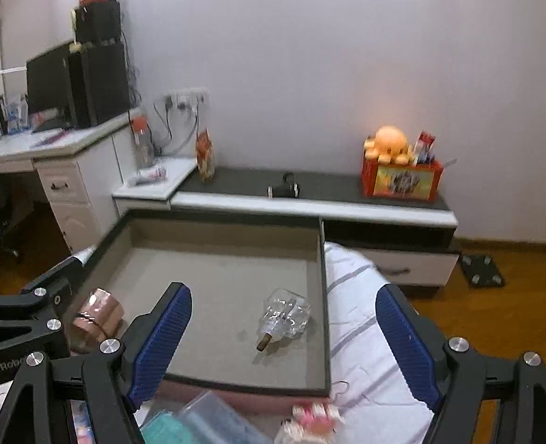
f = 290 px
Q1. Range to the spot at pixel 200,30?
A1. From the viewpoint of this photo, the spot at pixel 200,30 is 41.7 inches away.

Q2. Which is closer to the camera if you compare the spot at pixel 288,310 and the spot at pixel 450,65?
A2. In the comparison between the spot at pixel 288,310 and the spot at pixel 450,65, the closer to the camera is the spot at pixel 288,310.

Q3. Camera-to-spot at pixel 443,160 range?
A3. Along the camera's viewing axis, the spot at pixel 443,160 is 47.9 inches out.

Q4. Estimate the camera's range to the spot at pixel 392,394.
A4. From the lens, the spot at pixel 392,394 is about 8.5 inches away.

